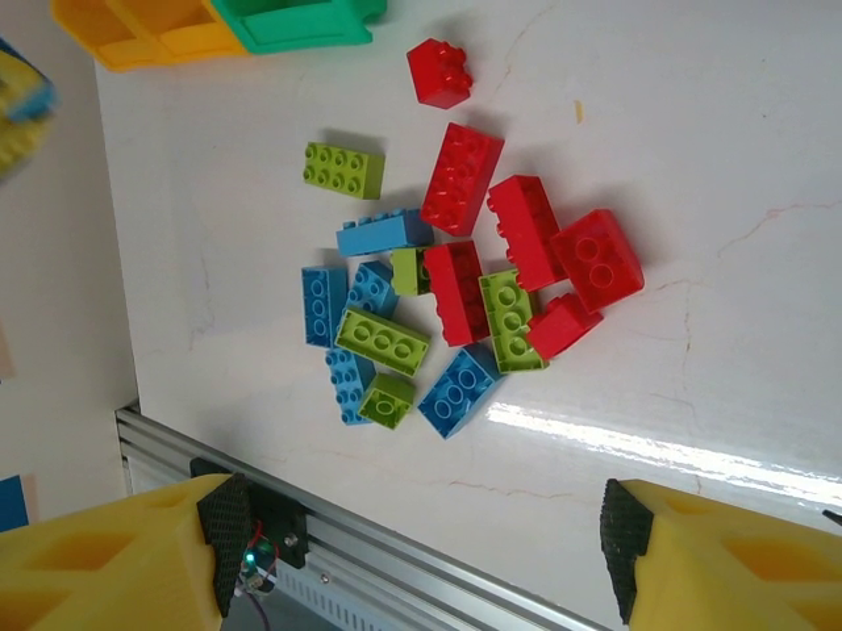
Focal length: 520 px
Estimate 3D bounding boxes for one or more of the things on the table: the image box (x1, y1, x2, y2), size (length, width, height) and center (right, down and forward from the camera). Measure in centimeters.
- red toy brick: [526, 293, 603, 360], [3.4, 2.5, 3.2], [8.3, 0.4, 29.7] cm
- red toy brick: [488, 175, 567, 292], [6.2, 2.5, 3.2], [6.6, -4.8, 29.9] cm
- red toy brick: [407, 38, 474, 109], [3.5, 2.5, 3.1], [1.6, -14.7, 31.5] cm
- red toy brick: [425, 241, 489, 346], [6.2, 2.2, 3.2], [2.8, -1.5, 33.5] cm

